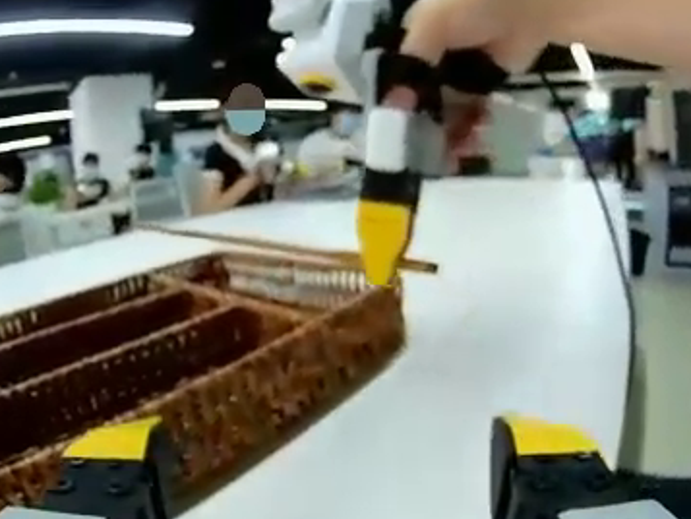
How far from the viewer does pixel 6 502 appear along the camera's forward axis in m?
0.09

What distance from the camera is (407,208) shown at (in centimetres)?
21.7

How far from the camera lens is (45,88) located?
3.13 m

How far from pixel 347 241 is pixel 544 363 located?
18.26 inches

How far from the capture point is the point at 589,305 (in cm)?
32.9

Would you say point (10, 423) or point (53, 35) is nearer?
point (10, 423)

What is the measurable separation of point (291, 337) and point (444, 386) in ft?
0.34

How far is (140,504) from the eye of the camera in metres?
0.07

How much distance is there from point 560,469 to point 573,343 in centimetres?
22.4

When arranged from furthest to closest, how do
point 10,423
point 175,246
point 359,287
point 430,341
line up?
point 175,246
point 359,287
point 430,341
point 10,423

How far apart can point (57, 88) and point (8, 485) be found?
4632 millimetres

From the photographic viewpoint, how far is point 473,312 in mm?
349

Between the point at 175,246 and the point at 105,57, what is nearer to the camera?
the point at 175,246

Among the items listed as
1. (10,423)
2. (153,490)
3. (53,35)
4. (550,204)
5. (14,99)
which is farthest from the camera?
(14,99)

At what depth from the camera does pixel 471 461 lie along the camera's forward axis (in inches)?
6.83

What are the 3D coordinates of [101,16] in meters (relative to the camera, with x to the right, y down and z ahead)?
(-2.069, -2.112, 2.623)

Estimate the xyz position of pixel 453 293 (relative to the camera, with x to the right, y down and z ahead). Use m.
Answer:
(0.108, 0.034, 0.398)

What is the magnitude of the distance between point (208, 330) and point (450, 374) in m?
0.17

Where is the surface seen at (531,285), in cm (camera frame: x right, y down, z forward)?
(19.3, 2.8, 39.4)

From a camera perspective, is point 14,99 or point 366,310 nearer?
point 366,310

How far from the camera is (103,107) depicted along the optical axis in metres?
3.23

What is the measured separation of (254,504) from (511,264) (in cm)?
40.9

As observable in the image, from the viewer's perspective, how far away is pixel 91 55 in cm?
324.3
